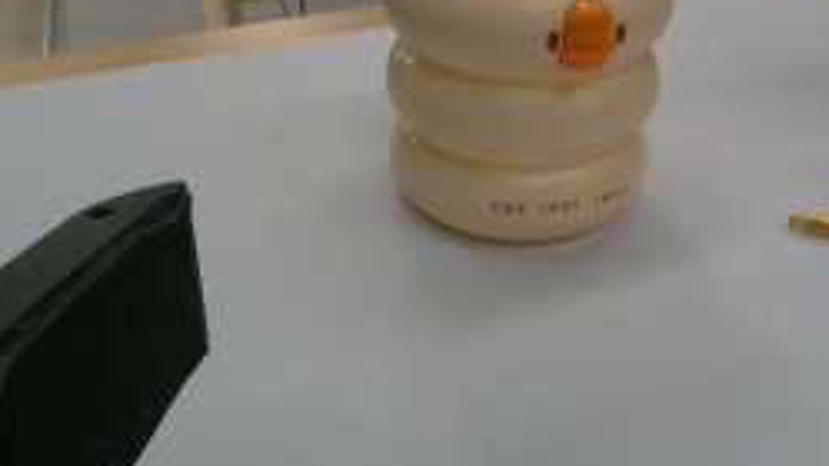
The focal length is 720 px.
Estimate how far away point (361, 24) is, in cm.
51.7
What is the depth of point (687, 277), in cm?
25.5
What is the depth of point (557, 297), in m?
0.245
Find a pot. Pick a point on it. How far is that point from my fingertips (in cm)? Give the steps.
Where the fingertips would meet: at (547, 237), depth ≈ 11.2 cm
Pot: at (524, 81), depth ≈ 23.3 cm
Ahead = object depth - fingertip depth = 23.3 - 11.2 = 12.1 cm
Right of the fingertips ≈ 0.4 cm
Down from the fingertips ≈ -4.3 cm
Distance = √(ahead² + right² + down²) = √(12.1² + 0.4² + (-4.3)²) = 12.8 cm
